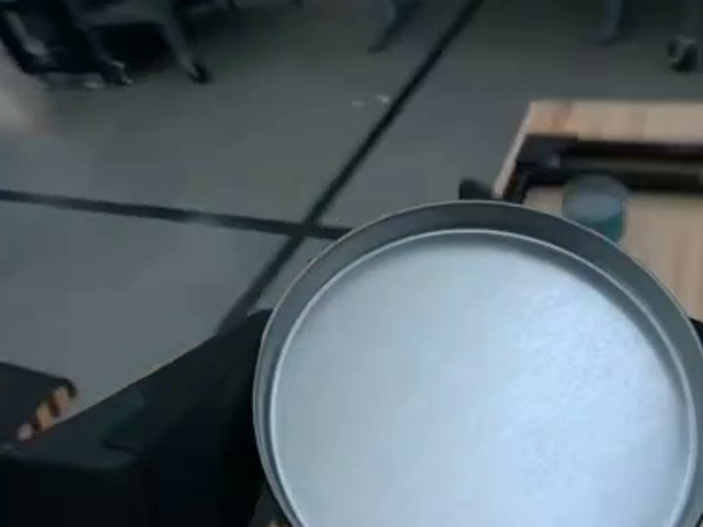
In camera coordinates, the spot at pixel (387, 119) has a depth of 2.60 m.
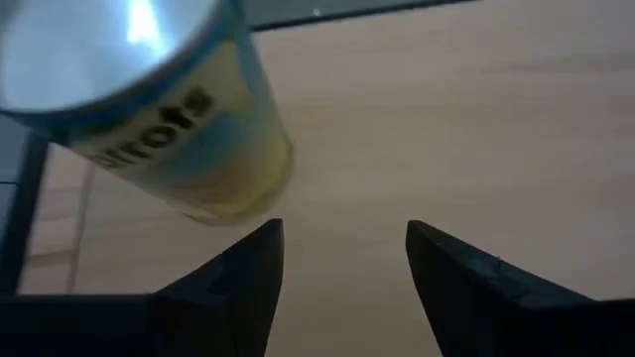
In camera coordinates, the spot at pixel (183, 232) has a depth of 0.16 m.
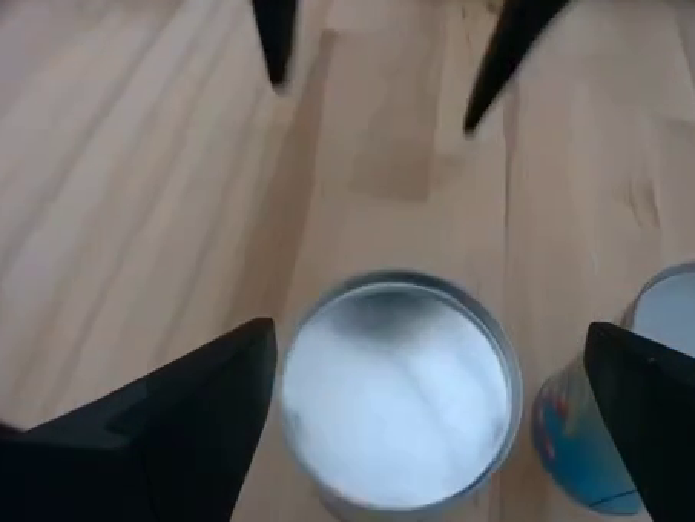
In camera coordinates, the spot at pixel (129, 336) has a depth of 0.25 m.
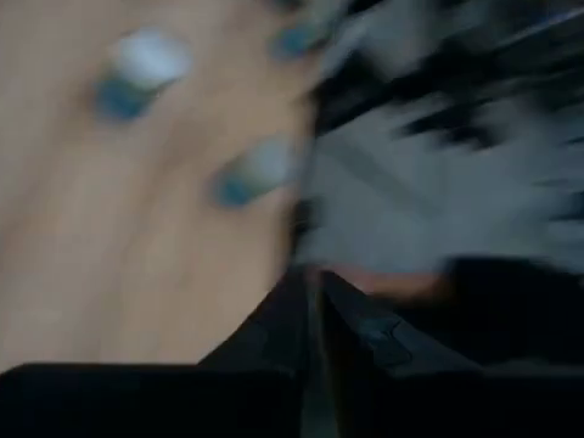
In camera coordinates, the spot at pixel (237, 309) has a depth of 0.52 m.
